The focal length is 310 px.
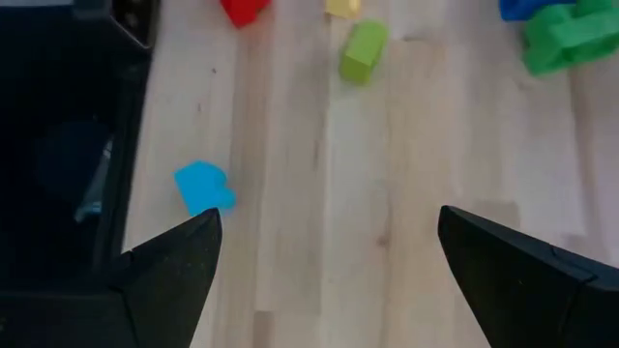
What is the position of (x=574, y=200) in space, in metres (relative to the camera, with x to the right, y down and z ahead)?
(0.184, 0.020, 0.216)

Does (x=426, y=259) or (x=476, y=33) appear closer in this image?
(x=426, y=259)

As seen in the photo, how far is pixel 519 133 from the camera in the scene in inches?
8.89

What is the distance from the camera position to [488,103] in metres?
0.231

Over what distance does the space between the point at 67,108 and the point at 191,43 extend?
0.354 feet

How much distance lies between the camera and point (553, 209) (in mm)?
215

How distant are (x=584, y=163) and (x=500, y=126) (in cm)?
6.2

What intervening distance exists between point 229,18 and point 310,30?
0.218ft

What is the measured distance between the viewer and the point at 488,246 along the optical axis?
0.082 metres

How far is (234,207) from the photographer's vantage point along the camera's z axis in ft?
0.734

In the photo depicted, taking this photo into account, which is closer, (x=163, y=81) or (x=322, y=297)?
(x=322, y=297)

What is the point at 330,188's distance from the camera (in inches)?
8.81

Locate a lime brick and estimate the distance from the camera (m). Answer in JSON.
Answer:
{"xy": [363, 50], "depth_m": 0.209}

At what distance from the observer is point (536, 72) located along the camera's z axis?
229mm

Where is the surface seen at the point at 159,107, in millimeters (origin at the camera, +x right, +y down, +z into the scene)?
(-114, -49, 240)

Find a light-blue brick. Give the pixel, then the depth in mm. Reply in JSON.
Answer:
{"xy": [204, 187], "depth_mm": 197}

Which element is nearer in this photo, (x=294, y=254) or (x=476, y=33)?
(x=294, y=254)

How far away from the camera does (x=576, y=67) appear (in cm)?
23.3

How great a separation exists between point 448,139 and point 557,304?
0.588 feet
